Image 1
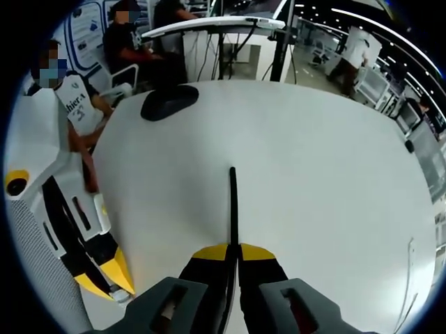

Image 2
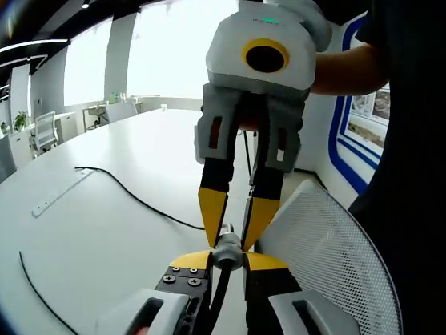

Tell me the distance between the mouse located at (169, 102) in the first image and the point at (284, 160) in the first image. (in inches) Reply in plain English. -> 7.0 in
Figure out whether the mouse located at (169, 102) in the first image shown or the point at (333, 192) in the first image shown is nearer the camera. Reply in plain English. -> I'd say the point at (333, 192) in the first image shown.
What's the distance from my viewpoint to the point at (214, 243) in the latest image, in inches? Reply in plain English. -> 4.9 in, roughly.
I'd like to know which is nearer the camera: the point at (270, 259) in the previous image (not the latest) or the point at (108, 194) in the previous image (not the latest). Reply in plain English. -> The point at (270, 259) in the previous image (not the latest) is nearer.
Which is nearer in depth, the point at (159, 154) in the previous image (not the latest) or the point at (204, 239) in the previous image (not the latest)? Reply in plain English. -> Closer: the point at (204, 239) in the previous image (not the latest)
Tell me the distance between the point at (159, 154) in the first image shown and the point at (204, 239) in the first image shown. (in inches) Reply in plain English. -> Looks like 4.5 in.
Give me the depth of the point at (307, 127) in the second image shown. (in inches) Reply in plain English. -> Roughly 86.3 in from the viewpoint.
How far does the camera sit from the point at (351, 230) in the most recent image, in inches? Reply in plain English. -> I'd estimate 6.5 in.
